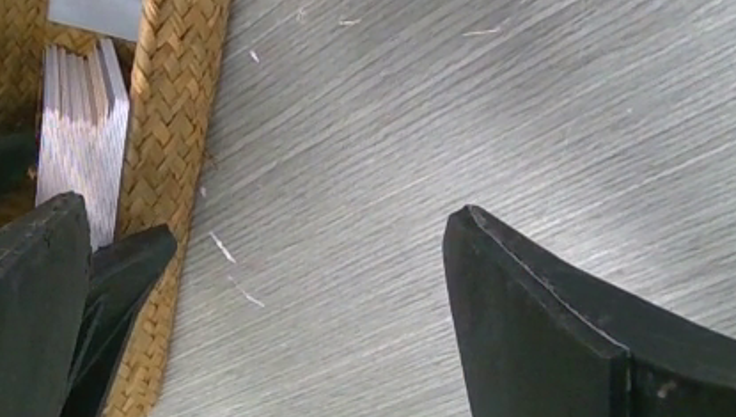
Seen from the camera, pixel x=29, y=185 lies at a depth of 30 cm.
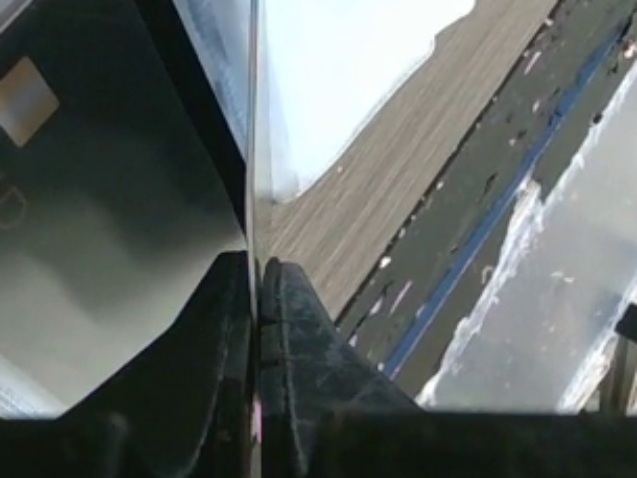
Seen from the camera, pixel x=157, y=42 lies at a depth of 13 cm.
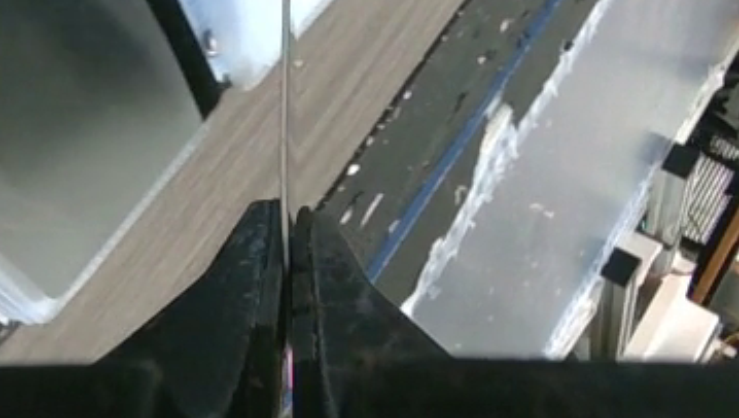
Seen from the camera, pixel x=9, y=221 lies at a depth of 15 cm.
